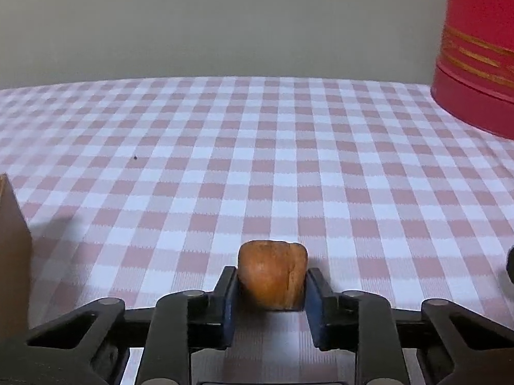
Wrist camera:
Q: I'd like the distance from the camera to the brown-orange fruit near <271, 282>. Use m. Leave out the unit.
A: 0.137
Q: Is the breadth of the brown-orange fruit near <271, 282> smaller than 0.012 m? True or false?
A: false
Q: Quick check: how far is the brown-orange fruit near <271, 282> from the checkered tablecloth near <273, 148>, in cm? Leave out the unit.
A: 14.6
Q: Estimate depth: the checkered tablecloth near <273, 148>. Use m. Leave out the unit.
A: 0.270
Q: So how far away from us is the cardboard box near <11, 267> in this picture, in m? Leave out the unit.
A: 0.139
